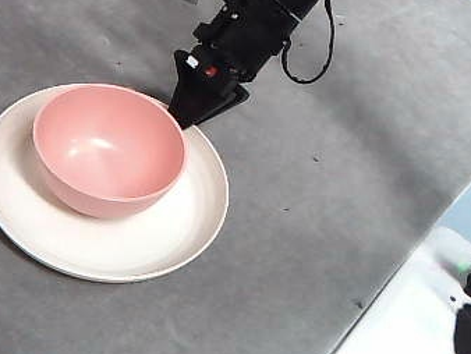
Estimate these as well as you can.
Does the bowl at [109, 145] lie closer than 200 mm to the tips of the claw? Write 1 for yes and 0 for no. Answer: 0
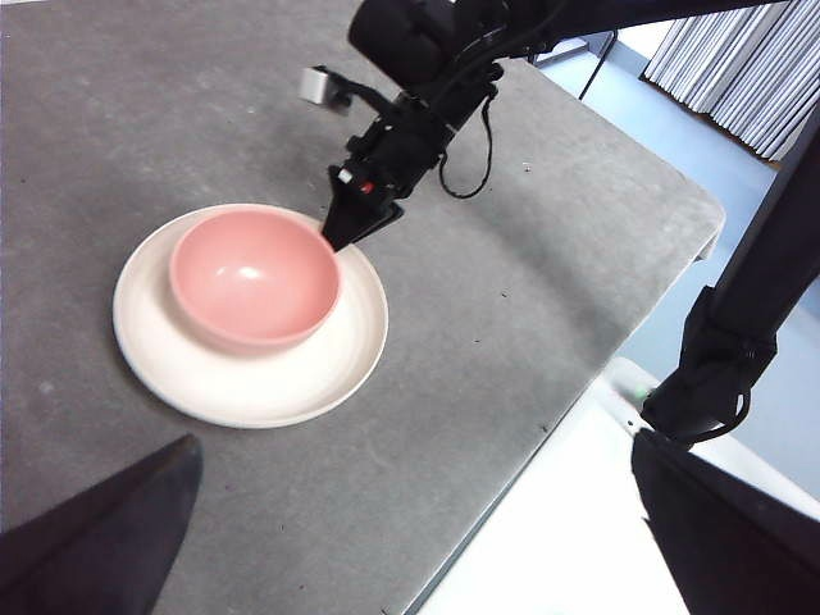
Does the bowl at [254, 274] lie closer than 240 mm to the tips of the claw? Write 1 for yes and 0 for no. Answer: 0
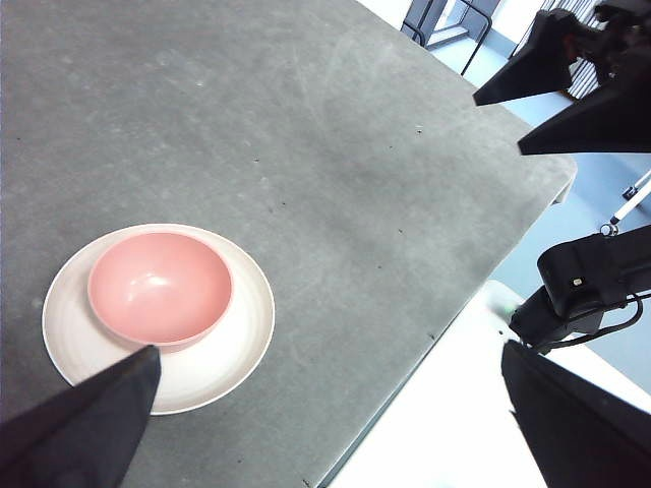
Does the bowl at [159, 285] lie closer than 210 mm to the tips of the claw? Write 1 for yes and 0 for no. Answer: 0
